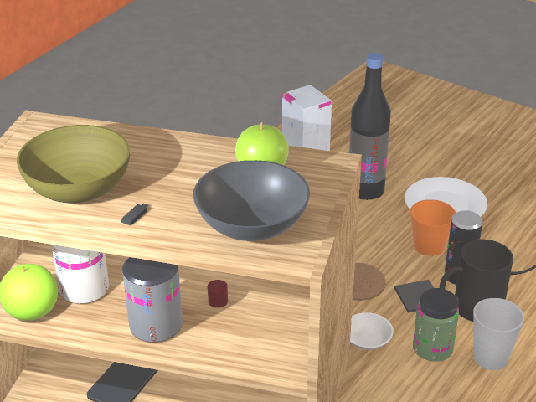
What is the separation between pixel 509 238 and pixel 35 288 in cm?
93.2

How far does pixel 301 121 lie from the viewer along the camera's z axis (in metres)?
1.862

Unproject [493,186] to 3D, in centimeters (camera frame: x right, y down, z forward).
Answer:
(46.2, -3.0, 195.1)

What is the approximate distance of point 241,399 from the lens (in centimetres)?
147.0

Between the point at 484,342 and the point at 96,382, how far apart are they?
2.006 ft

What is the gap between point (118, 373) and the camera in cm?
150.5

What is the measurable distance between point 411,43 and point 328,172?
3.365 metres

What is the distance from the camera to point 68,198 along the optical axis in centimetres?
119.9

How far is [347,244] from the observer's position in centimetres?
132.2

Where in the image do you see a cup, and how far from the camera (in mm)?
(427, 234), 1732 mm

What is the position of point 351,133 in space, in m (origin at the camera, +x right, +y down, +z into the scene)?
(0.162, -0.131, 1.857)

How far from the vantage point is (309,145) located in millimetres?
1897

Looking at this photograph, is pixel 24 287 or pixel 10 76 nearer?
pixel 24 287

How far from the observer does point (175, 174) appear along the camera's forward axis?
129.2cm

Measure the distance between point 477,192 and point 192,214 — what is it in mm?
867

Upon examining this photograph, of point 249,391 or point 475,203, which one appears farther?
point 475,203

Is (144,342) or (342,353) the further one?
(342,353)

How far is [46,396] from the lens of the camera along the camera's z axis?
4.844 feet
